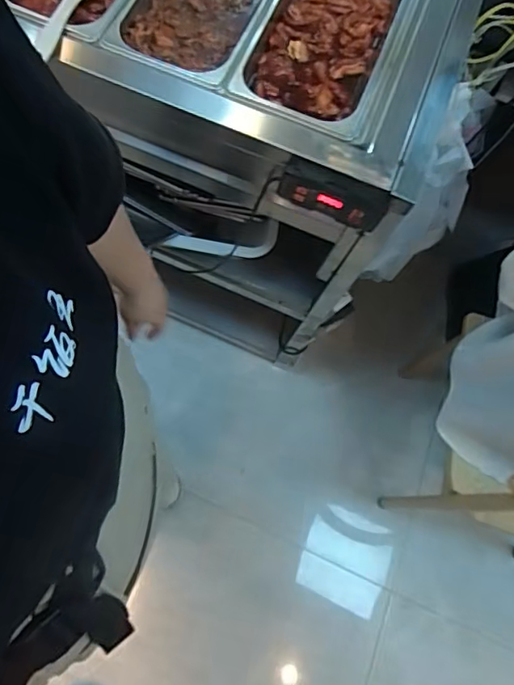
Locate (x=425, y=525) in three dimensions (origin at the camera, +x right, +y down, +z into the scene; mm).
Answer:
(389, 418, 1433)

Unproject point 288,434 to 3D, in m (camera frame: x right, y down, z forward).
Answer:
(0.073, 0.219, 1.431)

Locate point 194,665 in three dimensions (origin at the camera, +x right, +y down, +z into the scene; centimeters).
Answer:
(-14.6, 69.9, 133.0)

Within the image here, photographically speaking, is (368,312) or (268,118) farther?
(368,312)

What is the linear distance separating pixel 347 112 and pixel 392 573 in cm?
111.0

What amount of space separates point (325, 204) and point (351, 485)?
91.5 cm

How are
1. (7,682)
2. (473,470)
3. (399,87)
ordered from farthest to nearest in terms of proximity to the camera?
(473,470)
(399,87)
(7,682)

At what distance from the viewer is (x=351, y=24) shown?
751 mm

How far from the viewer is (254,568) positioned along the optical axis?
54.24 inches

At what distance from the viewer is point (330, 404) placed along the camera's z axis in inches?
56.42

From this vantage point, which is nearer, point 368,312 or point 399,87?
point 399,87

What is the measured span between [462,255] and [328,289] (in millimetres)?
727

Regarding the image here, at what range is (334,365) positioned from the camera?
1556 millimetres

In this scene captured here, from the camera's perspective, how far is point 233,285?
1075 millimetres

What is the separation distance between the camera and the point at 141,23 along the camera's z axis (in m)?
0.678

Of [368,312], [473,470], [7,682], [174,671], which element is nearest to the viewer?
[7,682]

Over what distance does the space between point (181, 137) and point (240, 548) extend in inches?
40.04

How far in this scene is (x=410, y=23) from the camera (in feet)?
2.449

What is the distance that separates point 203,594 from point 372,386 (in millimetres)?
643

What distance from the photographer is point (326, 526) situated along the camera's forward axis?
1.414 meters

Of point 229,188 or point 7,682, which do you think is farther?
point 229,188

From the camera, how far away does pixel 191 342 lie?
4.680 ft

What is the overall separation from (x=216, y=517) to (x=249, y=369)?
354 millimetres
